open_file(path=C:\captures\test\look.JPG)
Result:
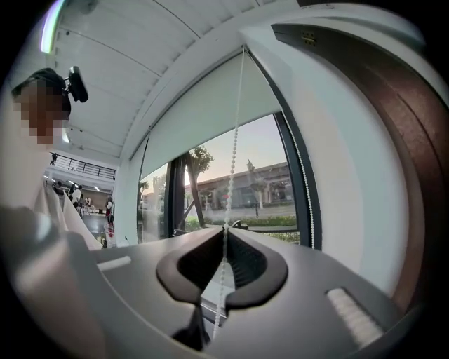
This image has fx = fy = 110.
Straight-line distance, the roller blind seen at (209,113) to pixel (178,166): 47 cm.
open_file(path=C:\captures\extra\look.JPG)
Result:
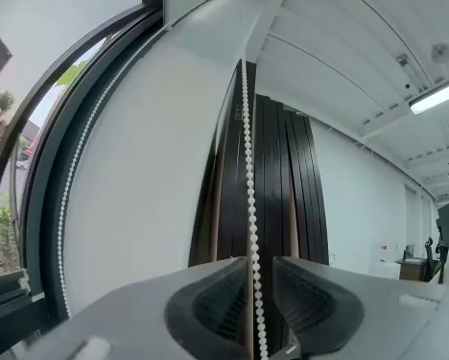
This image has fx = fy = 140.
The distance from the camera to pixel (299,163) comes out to 46 cm.
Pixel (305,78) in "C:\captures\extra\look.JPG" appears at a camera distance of 126 cm.
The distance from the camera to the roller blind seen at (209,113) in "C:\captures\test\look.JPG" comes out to 63 cm.
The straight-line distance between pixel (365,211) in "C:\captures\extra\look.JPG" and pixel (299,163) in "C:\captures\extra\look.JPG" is 194 cm.
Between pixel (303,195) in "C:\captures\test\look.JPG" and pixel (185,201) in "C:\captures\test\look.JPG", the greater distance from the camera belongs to pixel (185,201) in "C:\captures\test\look.JPG".
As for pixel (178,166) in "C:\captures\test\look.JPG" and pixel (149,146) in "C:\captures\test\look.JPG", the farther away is pixel (149,146) in "C:\captures\test\look.JPG".
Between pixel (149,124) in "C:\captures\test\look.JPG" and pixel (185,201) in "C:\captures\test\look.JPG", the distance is 156 cm.
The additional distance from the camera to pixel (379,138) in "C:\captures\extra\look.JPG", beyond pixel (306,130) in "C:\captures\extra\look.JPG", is 98 cm.
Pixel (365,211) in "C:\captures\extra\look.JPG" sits 137 cm from the camera.
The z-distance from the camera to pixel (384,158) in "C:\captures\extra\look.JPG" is 162 cm.
